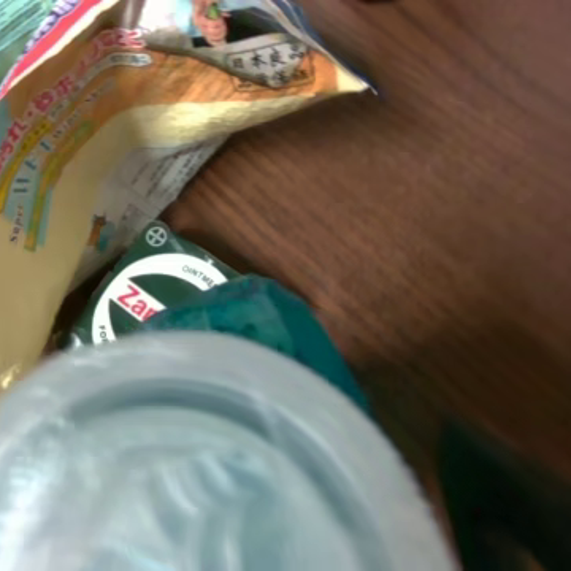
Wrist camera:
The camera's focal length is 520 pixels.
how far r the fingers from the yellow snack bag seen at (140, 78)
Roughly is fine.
around 13 cm
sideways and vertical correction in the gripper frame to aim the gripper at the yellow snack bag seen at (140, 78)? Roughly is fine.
left: 3 cm and up: 6 cm
